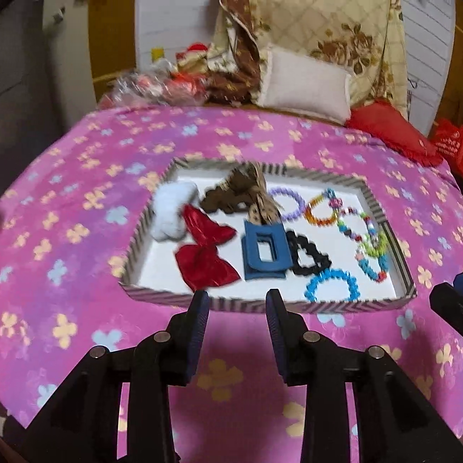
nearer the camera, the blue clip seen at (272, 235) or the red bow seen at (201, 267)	the red bow
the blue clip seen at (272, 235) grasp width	5.1cm
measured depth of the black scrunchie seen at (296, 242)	25.7cm
